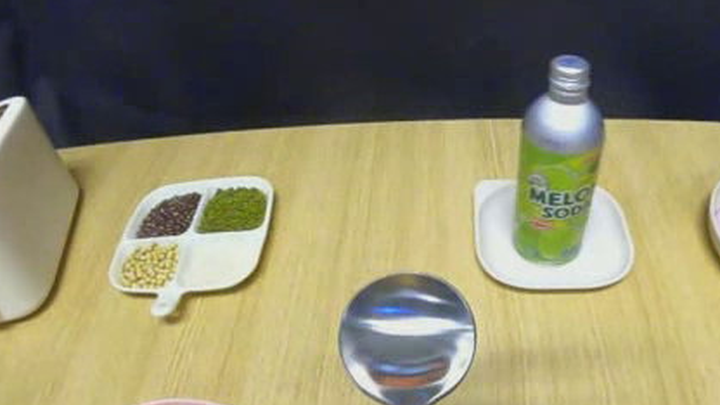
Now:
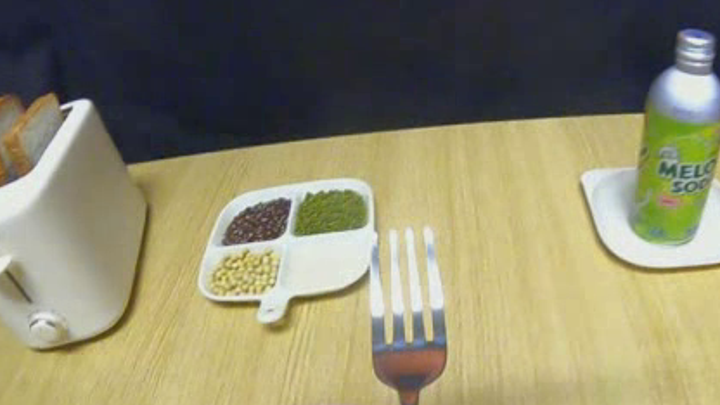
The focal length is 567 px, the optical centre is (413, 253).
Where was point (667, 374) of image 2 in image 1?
[512, 396]
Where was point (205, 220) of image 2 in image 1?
[125, 211]
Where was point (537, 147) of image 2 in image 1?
[443, 152]
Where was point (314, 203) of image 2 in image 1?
[221, 199]
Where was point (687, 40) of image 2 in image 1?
[560, 69]
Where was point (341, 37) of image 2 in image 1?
[273, 30]
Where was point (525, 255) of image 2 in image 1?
[403, 264]
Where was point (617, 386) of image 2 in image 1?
[458, 403]
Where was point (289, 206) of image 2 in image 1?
[199, 202]
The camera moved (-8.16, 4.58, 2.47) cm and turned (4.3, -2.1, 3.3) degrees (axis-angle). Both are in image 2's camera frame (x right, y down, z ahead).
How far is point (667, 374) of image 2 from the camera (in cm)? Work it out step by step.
Match in image 1: (512, 396)
Lens distortion: too large to triangulate
Depth by eye ≈ 34.9 cm
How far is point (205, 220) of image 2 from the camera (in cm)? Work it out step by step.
Match in image 1: (125, 211)
Lens distortion: too large to triangulate
Depth by eye ≈ 57.7 cm
